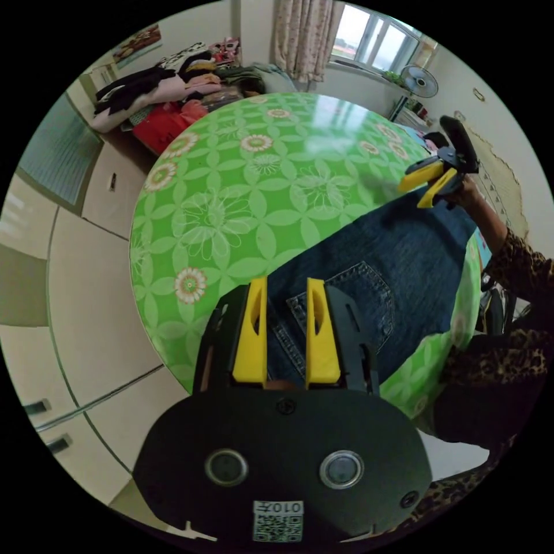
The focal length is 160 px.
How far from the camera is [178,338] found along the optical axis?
290 mm

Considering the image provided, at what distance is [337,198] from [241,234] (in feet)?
0.829

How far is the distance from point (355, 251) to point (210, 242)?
0.316 m

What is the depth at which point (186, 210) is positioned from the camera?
0.327m

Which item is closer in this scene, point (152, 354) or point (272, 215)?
point (272, 215)

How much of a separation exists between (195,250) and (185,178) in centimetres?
22.6

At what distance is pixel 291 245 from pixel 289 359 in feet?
0.740

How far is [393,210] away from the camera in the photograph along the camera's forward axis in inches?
14.50

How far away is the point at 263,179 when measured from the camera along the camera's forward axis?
35.1 cm

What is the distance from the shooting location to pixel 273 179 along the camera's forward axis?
353 millimetres

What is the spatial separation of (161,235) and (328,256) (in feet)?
1.273

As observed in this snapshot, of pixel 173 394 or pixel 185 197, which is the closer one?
pixel 185 197

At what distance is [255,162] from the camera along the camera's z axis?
1.175ft

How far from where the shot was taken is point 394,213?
367mm

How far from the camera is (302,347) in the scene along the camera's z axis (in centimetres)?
28.8

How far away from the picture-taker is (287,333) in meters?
0.292

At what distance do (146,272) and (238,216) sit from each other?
0.251 meters

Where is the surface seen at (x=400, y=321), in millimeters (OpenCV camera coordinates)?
(288, 91, 316)

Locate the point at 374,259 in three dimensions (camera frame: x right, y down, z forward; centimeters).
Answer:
(21.6, -5.4, 33.2)

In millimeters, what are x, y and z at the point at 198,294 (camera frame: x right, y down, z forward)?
(-164, 22, 305)

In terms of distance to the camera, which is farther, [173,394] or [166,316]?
[173,394]
